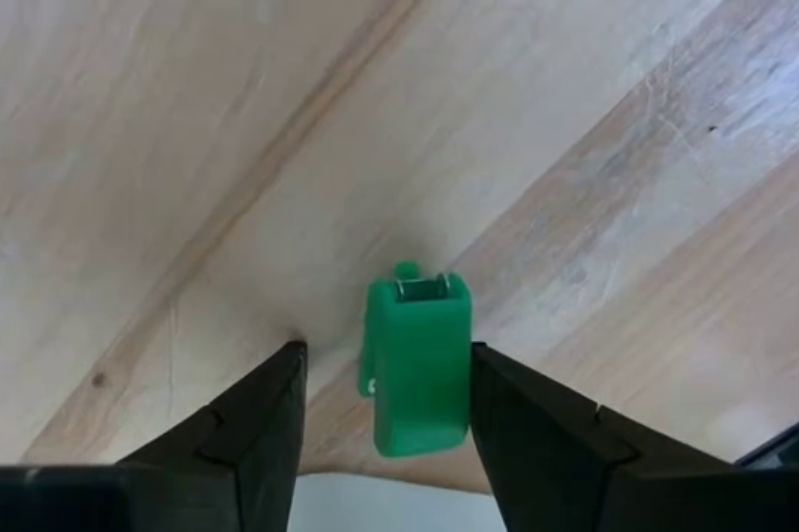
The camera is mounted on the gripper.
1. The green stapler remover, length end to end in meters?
0.038
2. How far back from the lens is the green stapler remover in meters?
0.091
